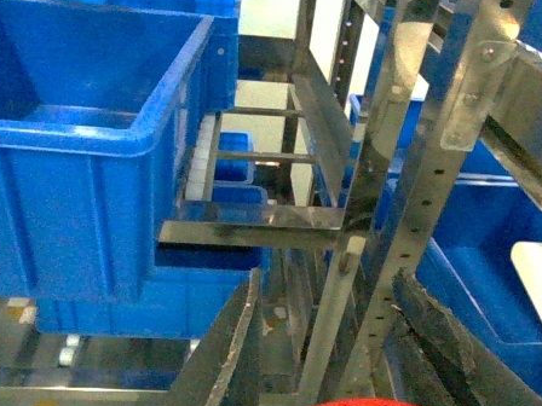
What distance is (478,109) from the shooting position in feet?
1.669

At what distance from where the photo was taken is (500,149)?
48.6 centimetres

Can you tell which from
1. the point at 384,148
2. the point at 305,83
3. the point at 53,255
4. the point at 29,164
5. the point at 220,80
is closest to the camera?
the point at 29,164

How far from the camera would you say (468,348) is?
0.075 meters

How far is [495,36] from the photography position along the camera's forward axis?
0.459 m

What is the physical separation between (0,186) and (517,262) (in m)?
0.467

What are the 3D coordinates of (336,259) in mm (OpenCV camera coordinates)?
(85, 72, 629)

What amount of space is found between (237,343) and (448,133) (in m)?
0.506

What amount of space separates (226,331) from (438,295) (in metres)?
0.800

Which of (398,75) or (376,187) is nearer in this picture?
(398,75)

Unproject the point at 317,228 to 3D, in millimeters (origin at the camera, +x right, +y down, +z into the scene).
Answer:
(57, 31, 602)

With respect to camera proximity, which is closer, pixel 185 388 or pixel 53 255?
pixel 185 388

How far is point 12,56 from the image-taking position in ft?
2.511

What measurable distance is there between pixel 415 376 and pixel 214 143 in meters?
0.719

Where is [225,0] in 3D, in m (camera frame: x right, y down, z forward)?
(-0.103, -0.465, 1.108)

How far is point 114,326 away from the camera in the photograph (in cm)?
90.6

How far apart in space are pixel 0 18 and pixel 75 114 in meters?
0.173

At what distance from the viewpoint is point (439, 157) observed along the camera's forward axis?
0.555 meters

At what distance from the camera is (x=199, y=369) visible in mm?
75

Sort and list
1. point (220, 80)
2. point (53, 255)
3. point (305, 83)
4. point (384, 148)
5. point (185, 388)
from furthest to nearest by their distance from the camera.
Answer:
point (305, 83) > point (220, 80) > point (384, 148) > point (53, 255) > point (185, 388)

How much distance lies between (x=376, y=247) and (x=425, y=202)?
108 millimetres

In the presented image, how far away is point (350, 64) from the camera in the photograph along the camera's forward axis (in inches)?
44.10
